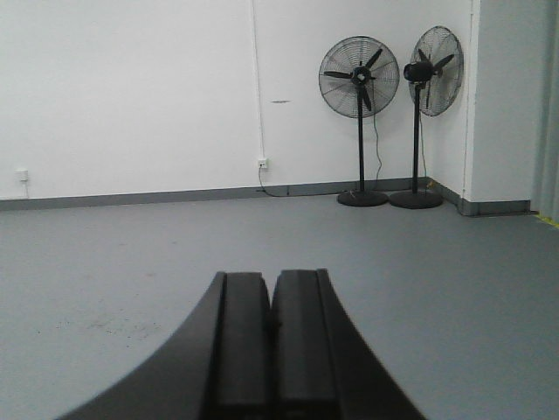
Depth of the spot at pixel (348, 48) from the viewer (m)?
~3.35 m

Depth estimate for the spot at pixel (261, 63), please. I need it in m.
~3.45 m

Can you tell how far the spot at pixel (392, 78) is from the camera (m)?
~3.36 m

